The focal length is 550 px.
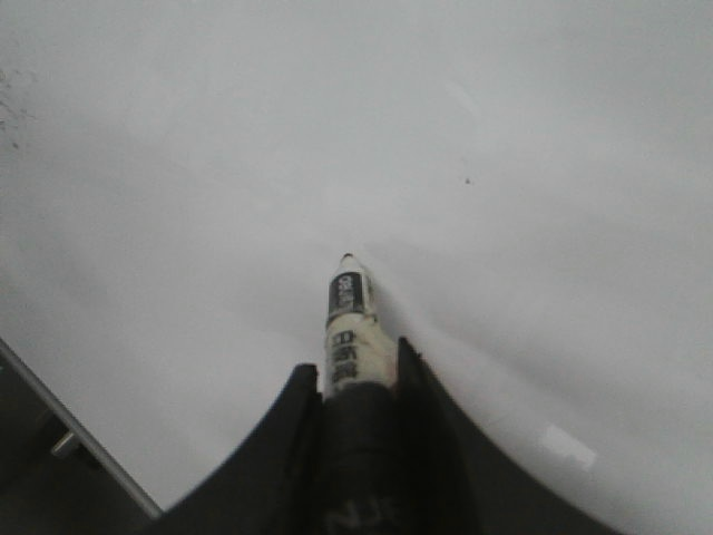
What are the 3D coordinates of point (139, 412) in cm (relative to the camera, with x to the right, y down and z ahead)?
(-14.8, 11.0, 38.5)

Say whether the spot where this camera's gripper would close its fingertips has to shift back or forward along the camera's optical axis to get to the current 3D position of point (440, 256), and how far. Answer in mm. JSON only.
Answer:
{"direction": "forward", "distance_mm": 79}

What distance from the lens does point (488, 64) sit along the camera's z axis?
16.6 centimetres

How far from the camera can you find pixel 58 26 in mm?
307

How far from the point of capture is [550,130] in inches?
6.31

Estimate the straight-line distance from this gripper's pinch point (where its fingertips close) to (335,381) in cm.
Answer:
1.7

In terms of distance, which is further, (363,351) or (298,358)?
(298,358)

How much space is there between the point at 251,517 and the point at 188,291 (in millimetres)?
253

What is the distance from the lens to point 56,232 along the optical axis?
38.1cm

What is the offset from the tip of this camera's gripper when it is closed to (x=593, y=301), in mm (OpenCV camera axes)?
(69, -18, 50)

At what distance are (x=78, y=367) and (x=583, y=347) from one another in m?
0.38

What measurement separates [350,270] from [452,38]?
82mm

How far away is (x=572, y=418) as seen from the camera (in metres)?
0.18

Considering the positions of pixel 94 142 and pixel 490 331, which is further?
pixel 94 142

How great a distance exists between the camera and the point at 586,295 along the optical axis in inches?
6.57

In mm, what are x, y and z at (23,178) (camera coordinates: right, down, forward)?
(-230, -53, 387)

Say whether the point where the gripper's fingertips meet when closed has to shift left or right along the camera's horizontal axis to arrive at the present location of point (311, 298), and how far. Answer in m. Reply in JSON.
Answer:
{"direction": "left", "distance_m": 0.022}

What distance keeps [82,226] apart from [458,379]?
0.27 m

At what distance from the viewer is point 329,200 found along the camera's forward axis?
0.22 m

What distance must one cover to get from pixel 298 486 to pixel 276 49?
0.18 metres

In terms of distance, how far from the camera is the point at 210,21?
0.23m

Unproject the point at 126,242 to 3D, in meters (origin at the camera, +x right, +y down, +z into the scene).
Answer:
(-0.136, -0.007, 0.330)

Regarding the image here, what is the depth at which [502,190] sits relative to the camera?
0.570ft

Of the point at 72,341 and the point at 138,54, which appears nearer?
the point at 138,54

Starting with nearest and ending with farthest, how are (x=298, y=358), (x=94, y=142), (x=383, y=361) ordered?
(x=383, y=361), (x=298, y=358), (x=94, y=142)

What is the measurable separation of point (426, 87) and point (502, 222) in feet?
0.17

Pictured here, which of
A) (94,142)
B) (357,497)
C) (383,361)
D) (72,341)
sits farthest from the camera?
(72,341)
